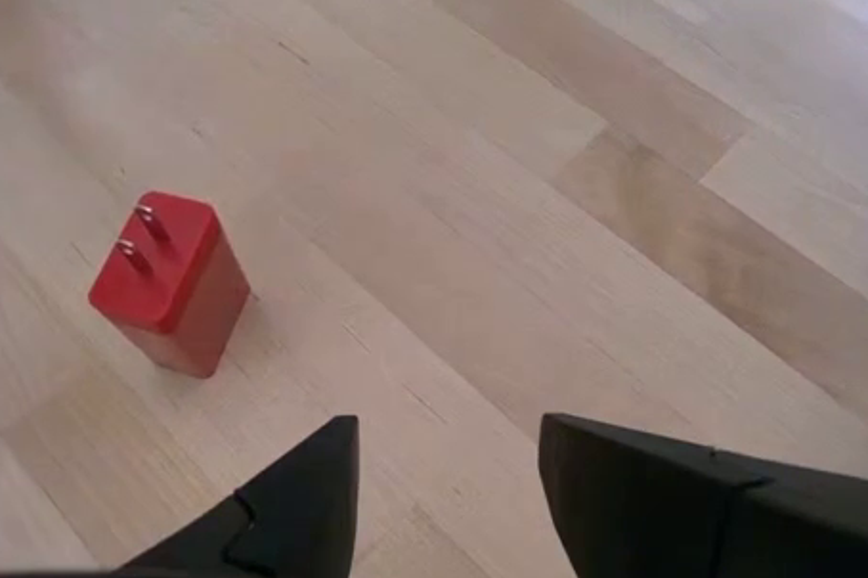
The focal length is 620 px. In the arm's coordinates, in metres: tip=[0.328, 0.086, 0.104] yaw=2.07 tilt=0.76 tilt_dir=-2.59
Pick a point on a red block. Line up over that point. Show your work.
Red block: at (169, 289)
Where the gripper would land: (446, 524)
Gap right in the image: about -0.088 m
Gap up in the image: about 0.067 m
Image right, in the arm's axes = (cos(yaw), sin(yaw)) = (cos(2.07), sin(2.07)) = (-0.479, 0.878)
Image up, in the arm's axes = (-sin(yaw), cos(yaw)) = (-0.878, -0.479)
Move = gap right * image right + gap up * image up = -0.088 * (-0.479, 0.878) + 0.067 * (-0.878, -0.479) = (-0.017, -0.109) m
New position = tip + move = (0.328, 0.086) + (-0.017, -0.109) = (0.311, -0.023) m
Distance to move = sqrt((-0.017)^2 + (-0.109)^2) = 0.110 m
Already lined up (within 0.02 m)? 0.110 >= 0.02, so no
